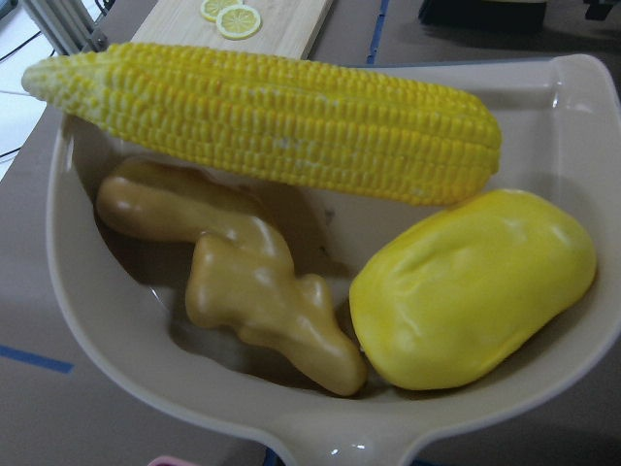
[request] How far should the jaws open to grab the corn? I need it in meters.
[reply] Roughly 0.049 m.
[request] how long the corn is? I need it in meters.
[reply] It measures roughly 0.188 m.
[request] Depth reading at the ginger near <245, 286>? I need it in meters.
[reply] Maybe 0.179 m.
